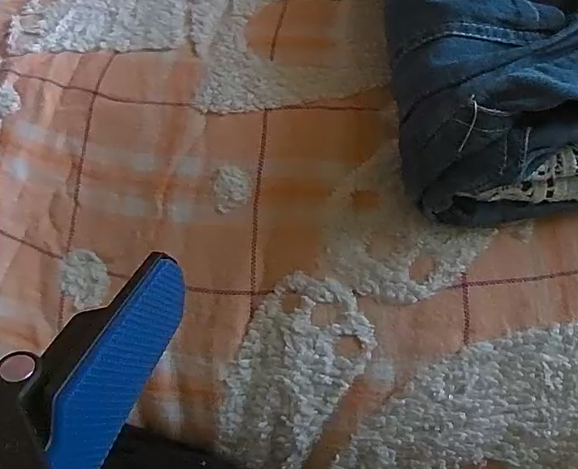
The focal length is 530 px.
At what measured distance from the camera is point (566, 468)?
0.175 metres

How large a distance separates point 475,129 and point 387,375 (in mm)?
93

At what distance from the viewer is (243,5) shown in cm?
25.2

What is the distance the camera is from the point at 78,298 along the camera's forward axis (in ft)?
0.656

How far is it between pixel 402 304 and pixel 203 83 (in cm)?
12.8

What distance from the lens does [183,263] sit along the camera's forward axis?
0.658ft

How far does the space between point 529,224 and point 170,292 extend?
147 millimetres

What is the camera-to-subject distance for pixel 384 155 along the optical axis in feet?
0.681

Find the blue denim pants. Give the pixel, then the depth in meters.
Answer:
(557, 51), 0.167 meters

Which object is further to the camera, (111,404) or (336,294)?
(336,294)

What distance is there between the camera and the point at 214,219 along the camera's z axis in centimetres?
20.4

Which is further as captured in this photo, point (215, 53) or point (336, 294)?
point (215, 53)

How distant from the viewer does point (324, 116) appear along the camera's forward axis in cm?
21.6

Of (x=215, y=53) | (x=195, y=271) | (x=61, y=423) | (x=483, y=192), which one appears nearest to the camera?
(x=61, y=423)

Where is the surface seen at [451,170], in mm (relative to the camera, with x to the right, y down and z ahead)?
(54, -21, 168)

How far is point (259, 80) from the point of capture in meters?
0.226

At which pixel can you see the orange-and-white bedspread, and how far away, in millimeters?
[138,102], 224 millimeters

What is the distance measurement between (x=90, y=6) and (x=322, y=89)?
14.7cm

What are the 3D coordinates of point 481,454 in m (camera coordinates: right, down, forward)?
(0.067, 0.087, 0.178)
